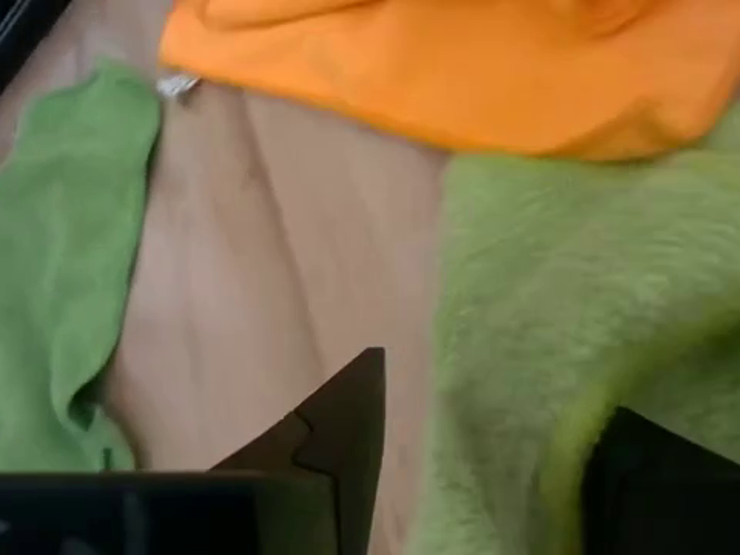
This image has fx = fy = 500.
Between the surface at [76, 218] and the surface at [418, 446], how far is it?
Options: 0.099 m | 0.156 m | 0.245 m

0.245 m

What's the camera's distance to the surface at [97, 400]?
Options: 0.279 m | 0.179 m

0.279 m

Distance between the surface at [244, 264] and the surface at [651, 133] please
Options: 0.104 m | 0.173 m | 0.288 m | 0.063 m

0.173 m

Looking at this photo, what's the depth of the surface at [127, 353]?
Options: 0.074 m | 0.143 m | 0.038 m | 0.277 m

0.277 m

